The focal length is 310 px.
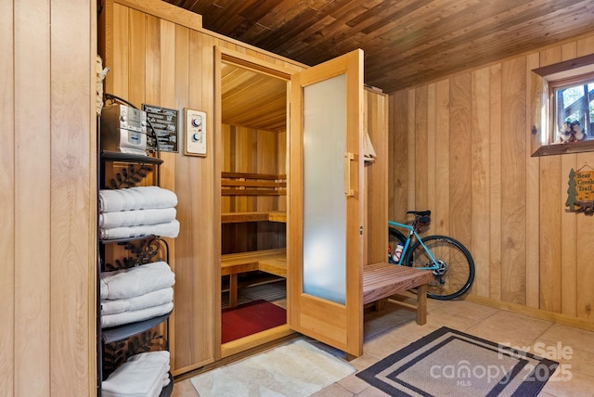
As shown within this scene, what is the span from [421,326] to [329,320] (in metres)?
1.03

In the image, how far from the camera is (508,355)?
220cm

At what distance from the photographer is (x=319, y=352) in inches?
89.1

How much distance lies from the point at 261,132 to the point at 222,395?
11.8 ft

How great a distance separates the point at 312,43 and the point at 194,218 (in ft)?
6.06

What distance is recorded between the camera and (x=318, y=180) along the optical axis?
93.4 inches

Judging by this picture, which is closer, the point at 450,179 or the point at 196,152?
the point at 196,152

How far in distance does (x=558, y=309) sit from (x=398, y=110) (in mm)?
2647

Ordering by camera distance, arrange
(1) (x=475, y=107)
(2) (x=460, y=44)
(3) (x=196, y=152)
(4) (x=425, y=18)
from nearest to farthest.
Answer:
(3) (x=196, y=152) < (4) (x=425, y=18) < (2) (x=460, y=44) < (1) (x=475, y=107)

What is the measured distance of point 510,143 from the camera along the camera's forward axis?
305 centimetres

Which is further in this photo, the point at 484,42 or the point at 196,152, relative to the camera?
the point at 484,42

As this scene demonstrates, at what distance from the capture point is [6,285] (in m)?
0.94

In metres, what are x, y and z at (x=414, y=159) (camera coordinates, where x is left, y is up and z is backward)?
(-1.45, 0.49, -3.80)

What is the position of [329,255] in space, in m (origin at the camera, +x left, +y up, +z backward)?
(-0.24, -0.42, -2.29)

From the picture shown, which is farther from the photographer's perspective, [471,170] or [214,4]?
[471,170]

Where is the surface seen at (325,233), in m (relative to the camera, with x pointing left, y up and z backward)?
(-0.21, -0.26, -2.32)

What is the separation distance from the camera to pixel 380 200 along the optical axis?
3104mm

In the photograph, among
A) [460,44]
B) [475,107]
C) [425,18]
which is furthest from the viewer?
[475,107]

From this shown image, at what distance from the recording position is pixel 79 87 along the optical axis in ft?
3.53

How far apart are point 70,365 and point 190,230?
966 mm

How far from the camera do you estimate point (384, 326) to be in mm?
2715

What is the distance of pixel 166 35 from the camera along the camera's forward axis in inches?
72.3

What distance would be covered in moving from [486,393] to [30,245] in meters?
2.31
